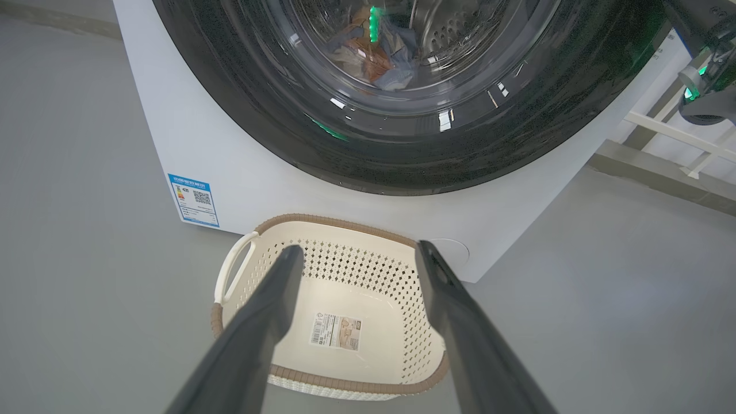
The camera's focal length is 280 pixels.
In camera coordinates, the washing machine at <173, 132> has a depth of 0.382m.
The Euclidean distance from the clothes at <374, 57> to the washing machine at <173, 132> measures 0.303m.
Of the two, the basket at <368, 270> and the white rack at <678, 132>, the one nearest the camera is the basket.
The nearer to the camera, of the blue label sticker at <194, 199> and the clothes at <374, 57>, is the clothes.
Measured from the camera, the farther of point <229, 98> and point <604, 227> is point <604, 227>.
Measured from the camera, the farther of point <524, 271> and point <278, 32> is point <524, 271>.
